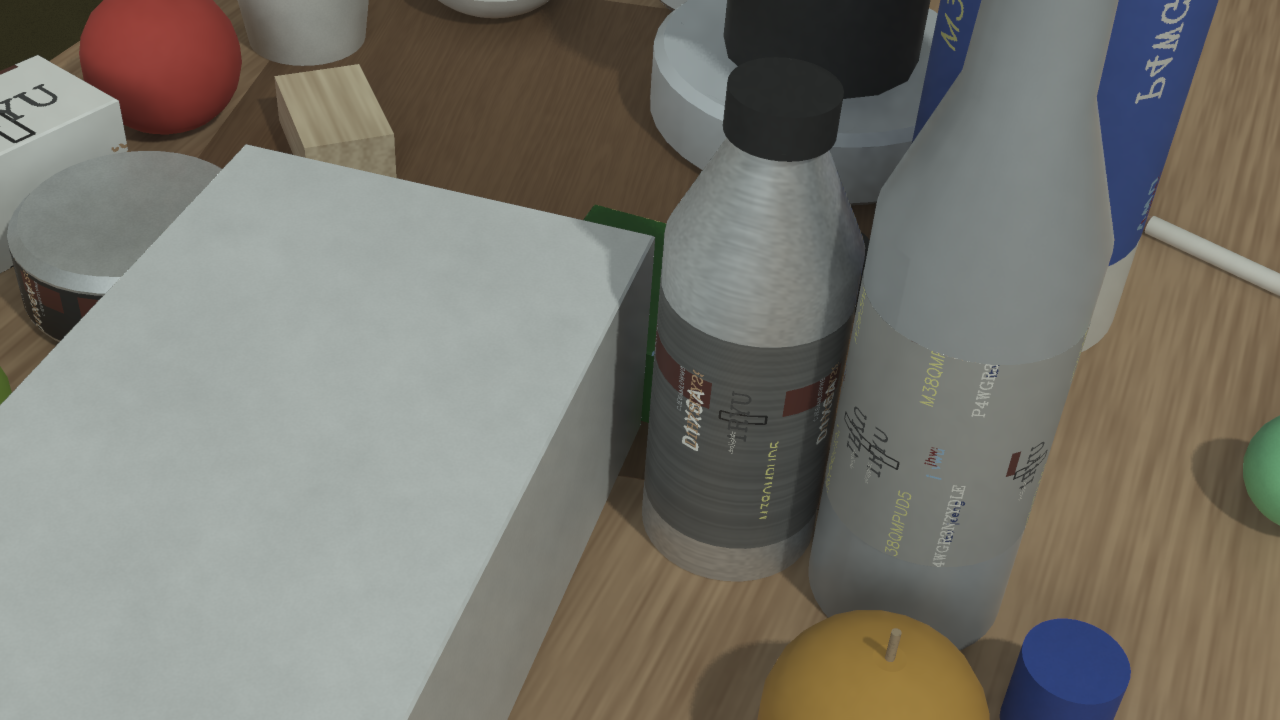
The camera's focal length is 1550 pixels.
the cylinder @ [1067, 674] z distance from camera (cm)	42.2
the bottle @ [753, 331] vs the block @ [336, 119] nearer	bottle
the spot at [1099, 552] depth estimate (cm)	49.9
the spot at [883, 444] range from camera (cm)	41.7
how much farther the spot at [330, 150] is than the spot at [292, 257] (cm)	15.6
camera-to-spot at [858, 238] distance (cm)	42.3
the spot at [643, 646] depth estimate (cm)	45.9
the spot at [74, 65] range from camera (cm)	68.9
